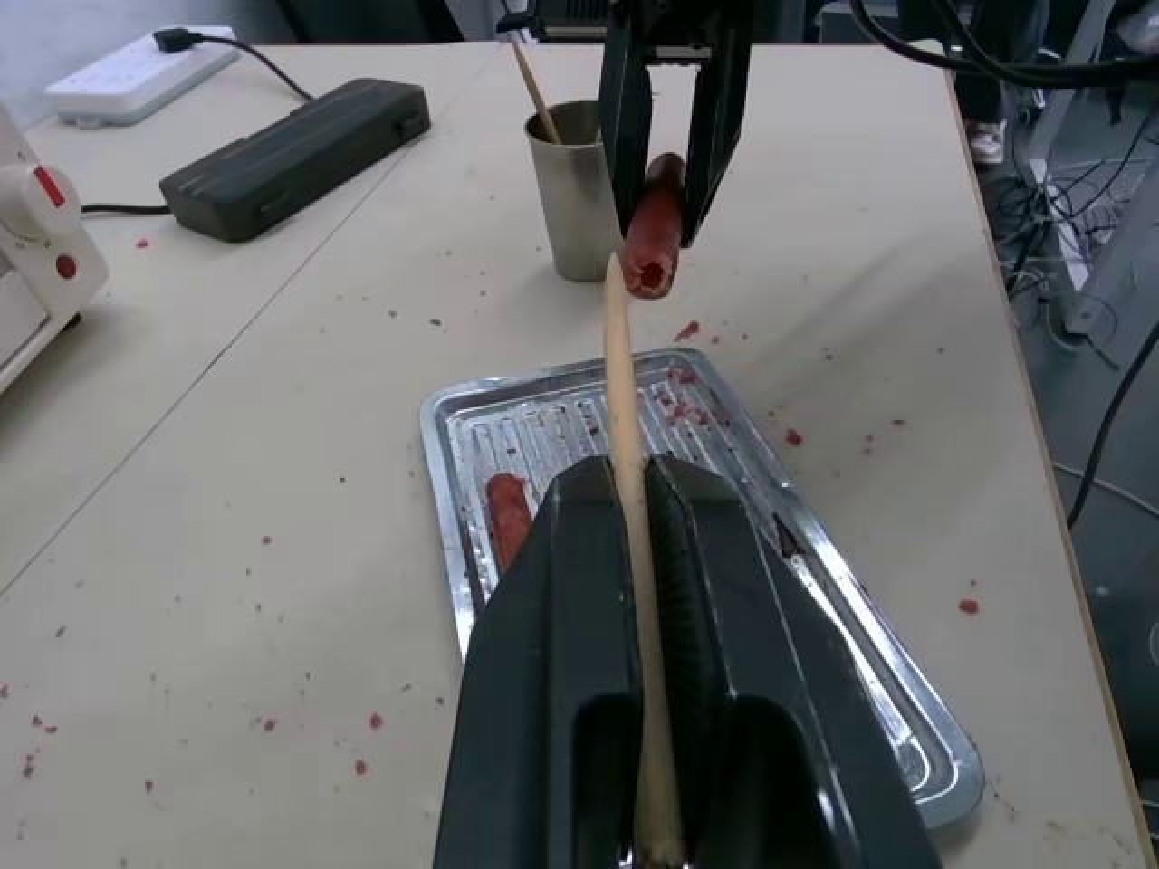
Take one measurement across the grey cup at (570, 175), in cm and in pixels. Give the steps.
Actual size ~ 9.3 cm
Edges: (558, 104), (588, 280)
Size in pixels = sqrt((588 - 558)**2 + (280 - 104)**2) = 179 px
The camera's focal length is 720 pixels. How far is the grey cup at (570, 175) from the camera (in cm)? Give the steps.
Depth = focal length * actual size / size in pixels = 720 * 9.3 / 179 = 37.4 cm
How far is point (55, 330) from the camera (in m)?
0.353
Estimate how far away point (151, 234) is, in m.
0.487
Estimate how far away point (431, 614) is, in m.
0.249
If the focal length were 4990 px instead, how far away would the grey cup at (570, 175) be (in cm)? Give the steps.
Depth = focal length * actual size / size in pixels = 4990 * 9.3 / 179 = 259.3 cm
